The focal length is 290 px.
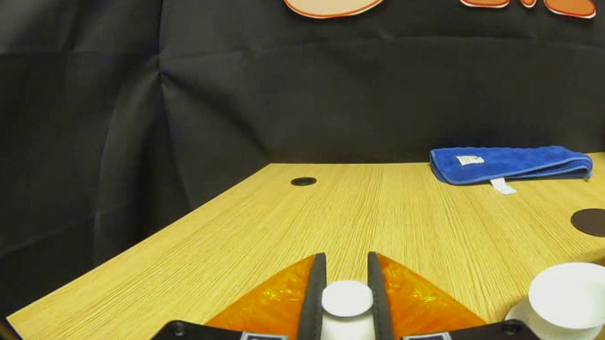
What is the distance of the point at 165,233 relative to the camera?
1.311 feet

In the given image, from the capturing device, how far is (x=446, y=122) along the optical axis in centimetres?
60.0

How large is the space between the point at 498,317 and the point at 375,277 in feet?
0.582

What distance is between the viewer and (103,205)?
0.527 metres

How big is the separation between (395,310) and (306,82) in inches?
25.34

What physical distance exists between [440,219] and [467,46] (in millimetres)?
435

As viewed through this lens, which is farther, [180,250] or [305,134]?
[305,134]

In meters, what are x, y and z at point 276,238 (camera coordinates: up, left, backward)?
(-0.110, 0.038, -0.396)

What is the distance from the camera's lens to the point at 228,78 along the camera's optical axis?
68.8cm

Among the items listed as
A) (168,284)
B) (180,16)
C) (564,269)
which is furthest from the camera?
(180,16)

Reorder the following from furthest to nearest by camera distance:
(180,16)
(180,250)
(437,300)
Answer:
(180,16) > (180,250) > (437,300)

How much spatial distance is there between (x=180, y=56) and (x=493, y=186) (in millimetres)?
816

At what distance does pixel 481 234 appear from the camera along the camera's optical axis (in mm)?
331

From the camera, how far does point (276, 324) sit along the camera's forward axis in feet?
0.297

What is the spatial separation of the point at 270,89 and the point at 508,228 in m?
0.613

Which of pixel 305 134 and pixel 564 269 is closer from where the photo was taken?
pixel 564 269

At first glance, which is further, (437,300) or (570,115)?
(570,115)

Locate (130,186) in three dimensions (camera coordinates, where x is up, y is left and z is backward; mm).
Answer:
(-57, 413, -602)

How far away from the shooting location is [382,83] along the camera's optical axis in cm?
61.5

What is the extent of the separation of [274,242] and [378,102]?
0.444 meters

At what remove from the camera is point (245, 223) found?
44.5cm

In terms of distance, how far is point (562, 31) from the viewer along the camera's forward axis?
0.369 m

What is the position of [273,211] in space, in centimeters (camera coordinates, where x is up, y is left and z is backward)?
(-8.3, 5.1, -49.3)
